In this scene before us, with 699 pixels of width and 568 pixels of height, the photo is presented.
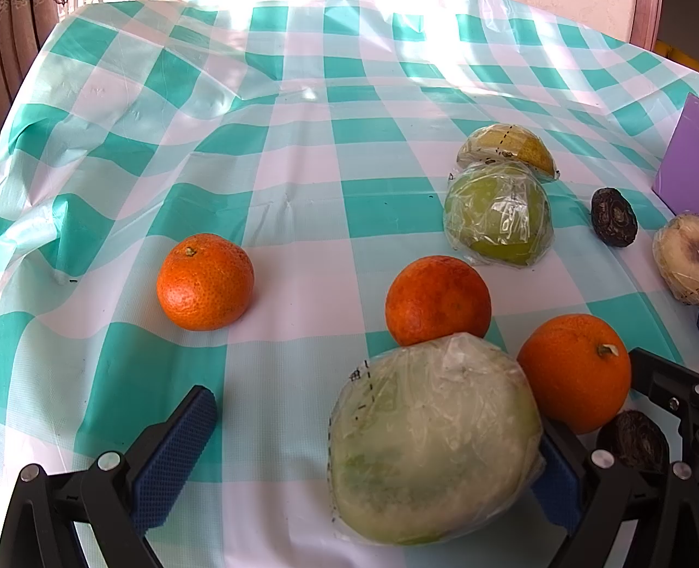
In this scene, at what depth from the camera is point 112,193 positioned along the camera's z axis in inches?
8.02

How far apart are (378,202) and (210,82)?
276 millimetres

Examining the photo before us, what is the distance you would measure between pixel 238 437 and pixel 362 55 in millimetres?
512

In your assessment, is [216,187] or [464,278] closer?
[464,278]

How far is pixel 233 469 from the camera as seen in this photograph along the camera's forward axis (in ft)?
0.317

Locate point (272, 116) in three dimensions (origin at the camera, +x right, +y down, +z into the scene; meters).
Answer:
(-0.075, -0.164, 0.294)

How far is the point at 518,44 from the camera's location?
42.4cm

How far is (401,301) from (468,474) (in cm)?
5.9

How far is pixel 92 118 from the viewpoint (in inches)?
8.17

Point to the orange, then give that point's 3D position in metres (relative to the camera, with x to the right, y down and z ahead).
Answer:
[574,370], at (0.068, 0.026, 0.083)

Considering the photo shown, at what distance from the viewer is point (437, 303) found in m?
0.105

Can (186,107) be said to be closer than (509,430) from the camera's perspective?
No

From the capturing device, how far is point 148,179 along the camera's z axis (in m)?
0.229

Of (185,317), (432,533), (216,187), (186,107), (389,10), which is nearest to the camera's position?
(432,533)

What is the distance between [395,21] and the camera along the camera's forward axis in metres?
0.420

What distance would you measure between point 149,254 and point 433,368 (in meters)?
0.139

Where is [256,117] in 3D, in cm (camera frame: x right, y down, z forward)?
(-9.2, -16.4, 29.4)

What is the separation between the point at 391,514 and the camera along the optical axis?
0.220 feet
